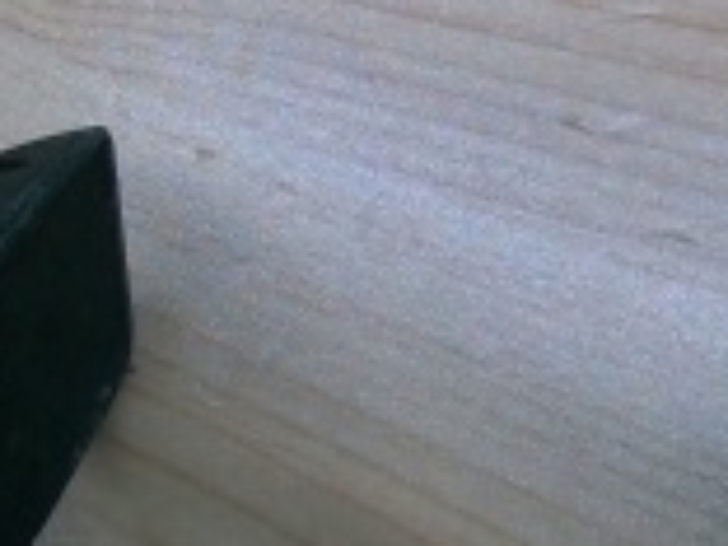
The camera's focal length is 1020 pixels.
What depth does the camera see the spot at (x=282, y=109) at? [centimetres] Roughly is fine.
I'd say 11 centimetres.
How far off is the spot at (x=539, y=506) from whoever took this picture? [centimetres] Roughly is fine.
Depth: 10 centimetres.
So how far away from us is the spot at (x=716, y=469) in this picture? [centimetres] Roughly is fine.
That's 10 centimetres.
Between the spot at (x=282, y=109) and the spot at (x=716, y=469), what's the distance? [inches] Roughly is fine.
My estimate is 2 inches.
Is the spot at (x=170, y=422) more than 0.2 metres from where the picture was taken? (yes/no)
no
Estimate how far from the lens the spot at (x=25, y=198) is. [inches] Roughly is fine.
The camera is 3 inches from the spot at (x=25, y=198).
